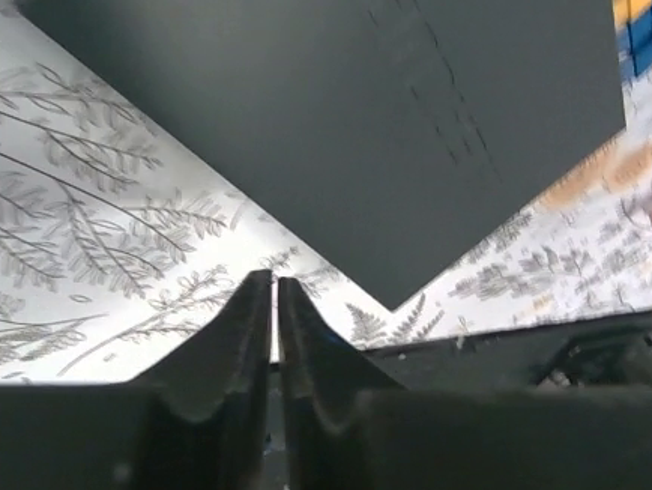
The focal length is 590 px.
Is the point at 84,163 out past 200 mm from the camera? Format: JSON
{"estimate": false}
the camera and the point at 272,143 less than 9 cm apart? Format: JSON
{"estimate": false}
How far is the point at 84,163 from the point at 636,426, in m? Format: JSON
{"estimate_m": 0.130}
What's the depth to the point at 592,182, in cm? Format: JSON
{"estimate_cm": 27.3}
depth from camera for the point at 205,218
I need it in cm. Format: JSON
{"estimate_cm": 16.9}
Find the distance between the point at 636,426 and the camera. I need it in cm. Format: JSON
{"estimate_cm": 3.4}
